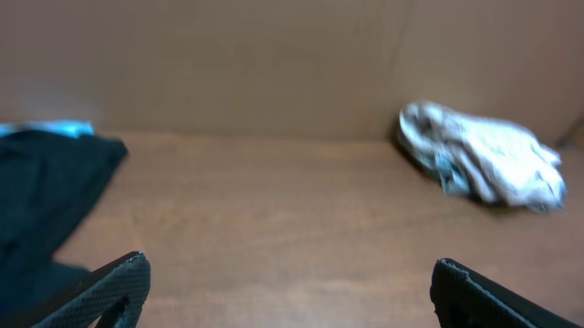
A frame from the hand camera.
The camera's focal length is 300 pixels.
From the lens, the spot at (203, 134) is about 0.611 m away.
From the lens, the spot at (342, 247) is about 0.410 m away.
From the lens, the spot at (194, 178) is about 0.489 m away.
